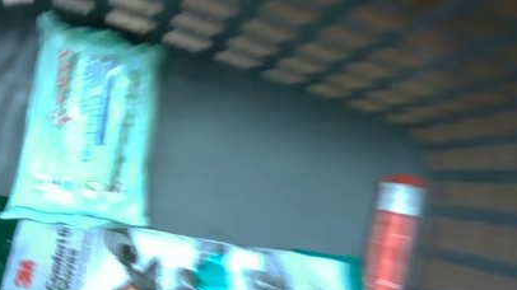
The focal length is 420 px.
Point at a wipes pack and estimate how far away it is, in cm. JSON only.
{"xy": [80, 181], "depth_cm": 24.8}
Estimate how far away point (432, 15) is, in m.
0.189
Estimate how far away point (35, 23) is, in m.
0.249
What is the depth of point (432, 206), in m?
0.341
